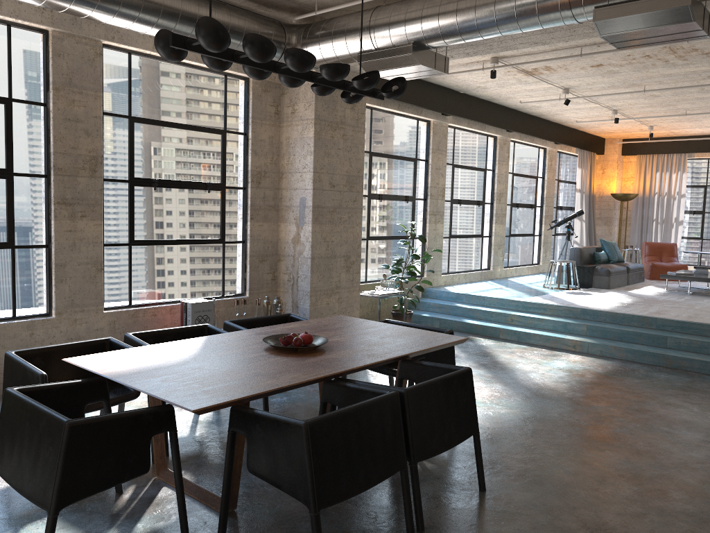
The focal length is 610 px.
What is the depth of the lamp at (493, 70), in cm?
785.2
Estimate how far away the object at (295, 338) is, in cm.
409.2
